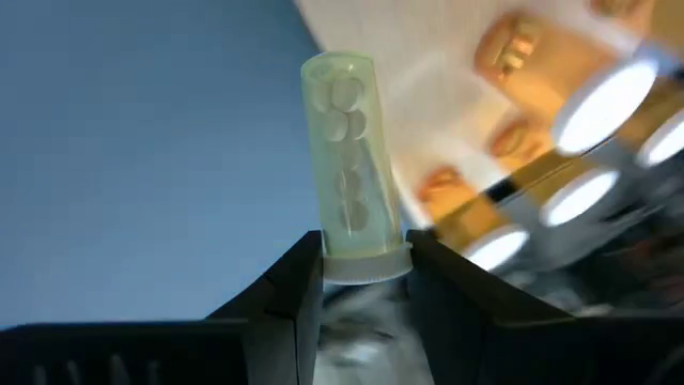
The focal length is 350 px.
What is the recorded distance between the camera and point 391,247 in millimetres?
93

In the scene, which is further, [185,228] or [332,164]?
[185,228]

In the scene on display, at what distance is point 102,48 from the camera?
151 mm

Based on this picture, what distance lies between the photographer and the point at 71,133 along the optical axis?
0.556ft

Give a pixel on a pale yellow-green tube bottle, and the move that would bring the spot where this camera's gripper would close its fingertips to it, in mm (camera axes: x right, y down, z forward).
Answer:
[350,150], offset (-8, -29, -15)

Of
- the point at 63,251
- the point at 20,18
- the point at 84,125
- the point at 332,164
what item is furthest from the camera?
the point at 63,251

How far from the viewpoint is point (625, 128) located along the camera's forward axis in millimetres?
223

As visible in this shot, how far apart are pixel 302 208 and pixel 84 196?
14.5 centimetres

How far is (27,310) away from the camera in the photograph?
0.236 meters

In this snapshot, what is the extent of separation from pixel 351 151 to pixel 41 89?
0.150 m

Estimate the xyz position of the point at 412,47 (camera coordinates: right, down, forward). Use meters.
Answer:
(0.035, -0.069, 0.168)

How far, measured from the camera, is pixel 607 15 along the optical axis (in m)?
0.190

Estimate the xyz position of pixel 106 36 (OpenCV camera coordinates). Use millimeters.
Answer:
(-101, -66, 148)

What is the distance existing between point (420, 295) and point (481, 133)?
0.183 meters

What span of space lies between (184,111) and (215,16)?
0.053 m

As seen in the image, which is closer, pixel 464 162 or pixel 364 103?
pixel 364 103

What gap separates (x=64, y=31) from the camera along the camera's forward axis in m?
0.141

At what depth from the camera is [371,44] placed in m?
0.158
